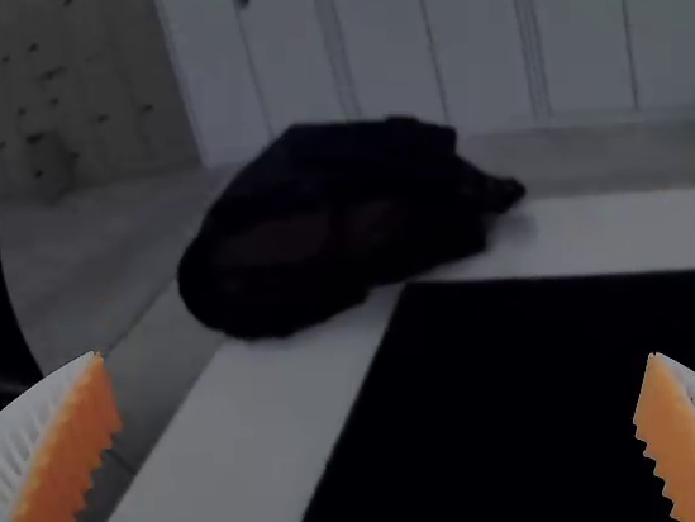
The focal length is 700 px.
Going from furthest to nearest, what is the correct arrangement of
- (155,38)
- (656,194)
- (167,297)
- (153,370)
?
(155,38)
(167,297)
(153,370)
(656,194)

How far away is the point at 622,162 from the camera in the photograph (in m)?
2.768

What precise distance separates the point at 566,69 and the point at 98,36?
2.615 m

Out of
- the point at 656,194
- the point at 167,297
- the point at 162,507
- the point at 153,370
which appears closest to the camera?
the point at 162,507

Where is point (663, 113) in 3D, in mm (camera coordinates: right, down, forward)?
(1561, -735, 3086)

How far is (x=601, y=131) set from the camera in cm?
315.7

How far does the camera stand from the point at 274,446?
0.657m

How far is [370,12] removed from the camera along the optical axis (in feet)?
10.612

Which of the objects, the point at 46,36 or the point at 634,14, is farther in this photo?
the point at 46,36

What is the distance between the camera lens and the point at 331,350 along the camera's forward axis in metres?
0.788

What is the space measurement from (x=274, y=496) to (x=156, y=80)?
352.9 centimetres

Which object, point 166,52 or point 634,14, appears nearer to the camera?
point 634,14

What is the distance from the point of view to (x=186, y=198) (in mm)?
3593

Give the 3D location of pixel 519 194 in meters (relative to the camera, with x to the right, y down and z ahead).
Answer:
(0.247, -0.096, 0.981)

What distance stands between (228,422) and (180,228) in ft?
8.635

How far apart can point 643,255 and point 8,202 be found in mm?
4820

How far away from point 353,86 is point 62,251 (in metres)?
1.747

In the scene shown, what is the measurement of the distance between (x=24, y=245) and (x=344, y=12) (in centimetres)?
221.7

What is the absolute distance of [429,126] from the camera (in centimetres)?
95.7

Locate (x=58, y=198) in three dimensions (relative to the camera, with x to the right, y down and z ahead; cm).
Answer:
(-193.6, -41.4, 426.0)

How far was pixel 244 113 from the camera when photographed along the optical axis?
371.7cm

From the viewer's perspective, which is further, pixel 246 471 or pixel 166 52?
pixel 166 52

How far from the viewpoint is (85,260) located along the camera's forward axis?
125.20 inches
